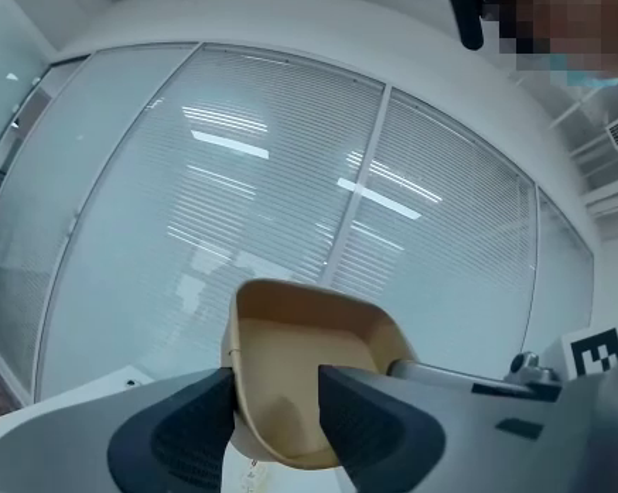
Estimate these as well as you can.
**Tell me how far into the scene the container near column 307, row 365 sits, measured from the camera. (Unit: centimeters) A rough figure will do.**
Around 13 centimeters

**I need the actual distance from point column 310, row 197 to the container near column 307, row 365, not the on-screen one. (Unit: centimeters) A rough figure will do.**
Around 72 centimeters

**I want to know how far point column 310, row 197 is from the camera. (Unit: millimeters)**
Around 805 millimeters

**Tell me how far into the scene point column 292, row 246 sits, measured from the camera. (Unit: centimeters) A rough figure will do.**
Around 76 centimeters

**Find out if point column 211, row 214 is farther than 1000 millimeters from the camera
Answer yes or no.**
No

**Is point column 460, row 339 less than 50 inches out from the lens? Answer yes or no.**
Yes

